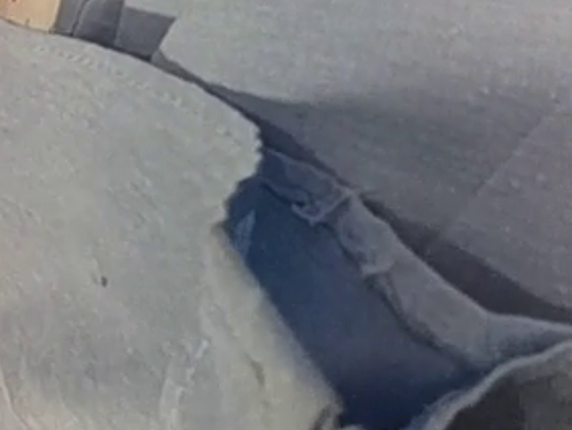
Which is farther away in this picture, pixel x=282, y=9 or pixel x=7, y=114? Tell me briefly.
Probably pixel x=7, y=114.
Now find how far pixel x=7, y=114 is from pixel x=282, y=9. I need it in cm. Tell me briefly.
Looks like 8.4 cm.
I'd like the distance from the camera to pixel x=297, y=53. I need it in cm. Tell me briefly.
10.4 cm or so.
